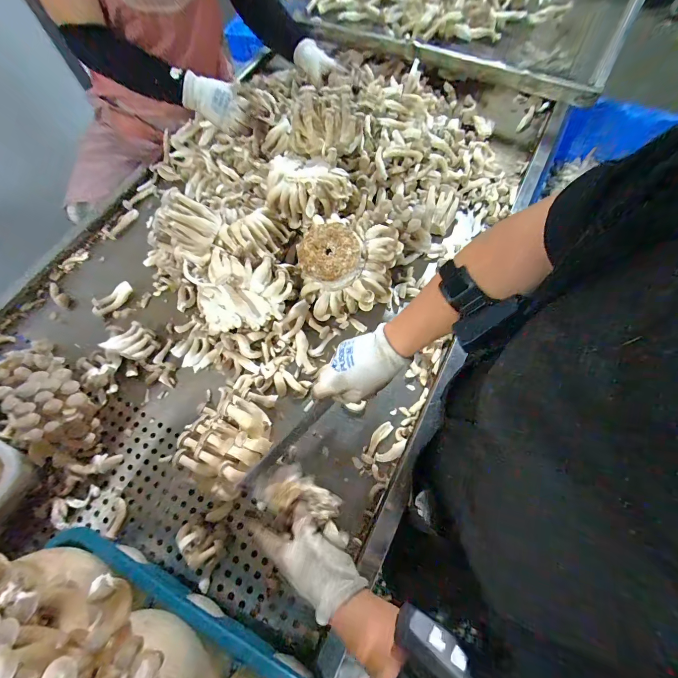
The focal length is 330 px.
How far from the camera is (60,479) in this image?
1.848 feet

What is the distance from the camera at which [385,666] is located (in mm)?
298

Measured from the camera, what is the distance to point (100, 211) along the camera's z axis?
85.5 cm

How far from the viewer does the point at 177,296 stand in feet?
2.317

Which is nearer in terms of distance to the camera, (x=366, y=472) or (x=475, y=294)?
(x=475, y=294)

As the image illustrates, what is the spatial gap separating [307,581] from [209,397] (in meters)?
0.356

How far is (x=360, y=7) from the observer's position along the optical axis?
1.035m

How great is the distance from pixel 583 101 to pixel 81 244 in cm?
124.4

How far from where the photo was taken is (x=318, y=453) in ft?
1.811

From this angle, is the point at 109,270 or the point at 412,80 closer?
the point at 109,270

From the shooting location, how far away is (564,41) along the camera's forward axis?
1145 mm

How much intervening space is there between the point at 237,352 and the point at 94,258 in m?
0.465

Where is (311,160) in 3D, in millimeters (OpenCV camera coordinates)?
(-58, -374, 697)

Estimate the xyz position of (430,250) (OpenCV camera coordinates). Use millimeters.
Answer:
(193, -186, 702)

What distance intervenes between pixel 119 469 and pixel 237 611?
0.995ft

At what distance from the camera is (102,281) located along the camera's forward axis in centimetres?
76.7

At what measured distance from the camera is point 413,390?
1.964 feet

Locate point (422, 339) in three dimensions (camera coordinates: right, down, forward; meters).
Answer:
(0.101, 0.000, 0.405)

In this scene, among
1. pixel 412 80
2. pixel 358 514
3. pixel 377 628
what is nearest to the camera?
pixel 377 628

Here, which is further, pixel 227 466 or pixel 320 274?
pixel 320 274

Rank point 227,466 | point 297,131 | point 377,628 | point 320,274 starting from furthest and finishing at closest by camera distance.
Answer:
1. point 297,131
2. point 320,274
3. point 227,466
4. point 377,628

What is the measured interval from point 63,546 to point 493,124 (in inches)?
48.24

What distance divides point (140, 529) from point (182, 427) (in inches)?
6.49
